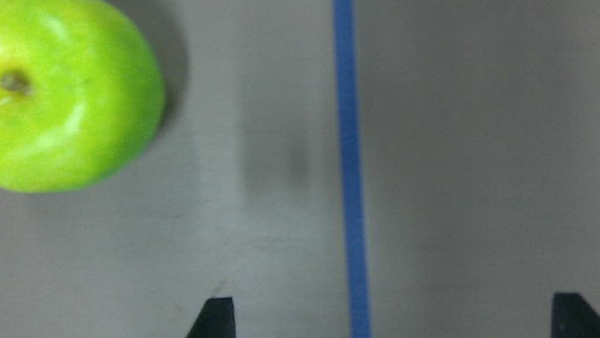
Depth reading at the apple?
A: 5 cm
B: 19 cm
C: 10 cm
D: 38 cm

B

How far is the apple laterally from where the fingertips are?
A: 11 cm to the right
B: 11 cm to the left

B

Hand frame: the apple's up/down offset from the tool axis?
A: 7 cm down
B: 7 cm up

B

